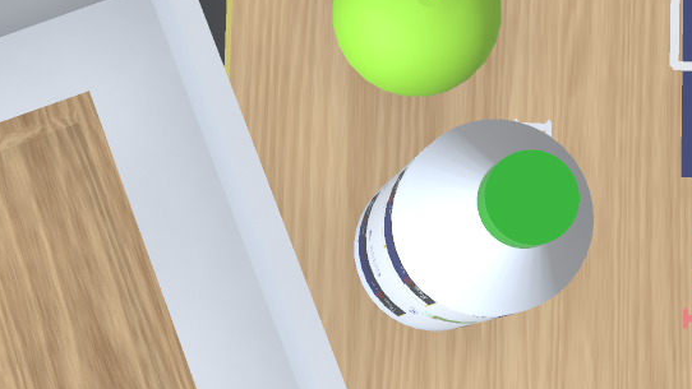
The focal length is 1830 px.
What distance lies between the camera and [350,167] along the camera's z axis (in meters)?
0.754

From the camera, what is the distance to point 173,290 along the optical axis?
0.737 metres

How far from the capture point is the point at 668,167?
30.31 inches

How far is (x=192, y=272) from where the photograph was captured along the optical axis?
738mm

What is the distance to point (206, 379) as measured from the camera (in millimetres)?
734

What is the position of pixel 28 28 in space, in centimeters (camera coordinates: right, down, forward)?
(-12.9, -6.8, 74.2)

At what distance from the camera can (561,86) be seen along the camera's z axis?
0.769 m

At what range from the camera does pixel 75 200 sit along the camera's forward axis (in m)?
0.662

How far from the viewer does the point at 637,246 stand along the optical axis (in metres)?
0.764

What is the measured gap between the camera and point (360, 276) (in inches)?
29.33
